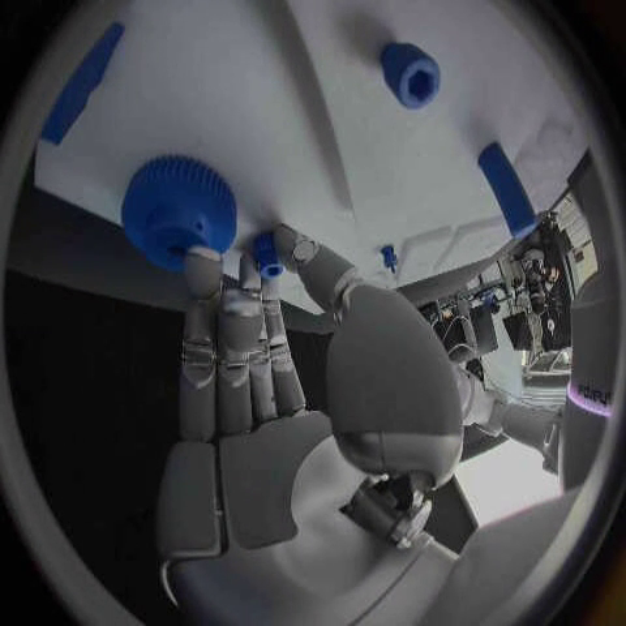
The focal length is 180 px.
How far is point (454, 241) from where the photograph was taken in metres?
0.154

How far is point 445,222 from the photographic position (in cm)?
13.0

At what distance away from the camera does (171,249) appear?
0.236 ft

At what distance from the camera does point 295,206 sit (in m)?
0.100

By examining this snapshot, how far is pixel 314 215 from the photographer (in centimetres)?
11.0

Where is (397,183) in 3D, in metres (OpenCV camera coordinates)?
(0.053, -0.062, 0.087)

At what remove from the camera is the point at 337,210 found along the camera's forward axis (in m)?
0.109

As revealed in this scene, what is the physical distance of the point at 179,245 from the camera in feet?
0.235

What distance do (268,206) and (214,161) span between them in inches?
1.52

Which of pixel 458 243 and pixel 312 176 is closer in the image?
pixel 312 176

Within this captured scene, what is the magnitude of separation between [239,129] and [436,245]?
19.3 cm

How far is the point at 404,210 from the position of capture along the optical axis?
11.1 centimetres

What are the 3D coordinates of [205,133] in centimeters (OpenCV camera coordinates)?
(-4.0, -5.7, 4.9)

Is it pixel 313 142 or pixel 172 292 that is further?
pixel 172 292

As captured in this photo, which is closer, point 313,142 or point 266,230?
point 313,142

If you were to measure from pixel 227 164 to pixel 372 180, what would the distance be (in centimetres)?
7.3

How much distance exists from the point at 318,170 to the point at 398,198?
0.058 m

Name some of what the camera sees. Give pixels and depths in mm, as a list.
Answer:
- small blue peg [266,254]: 110 mm
- blue gear [179,213]: 60 mm
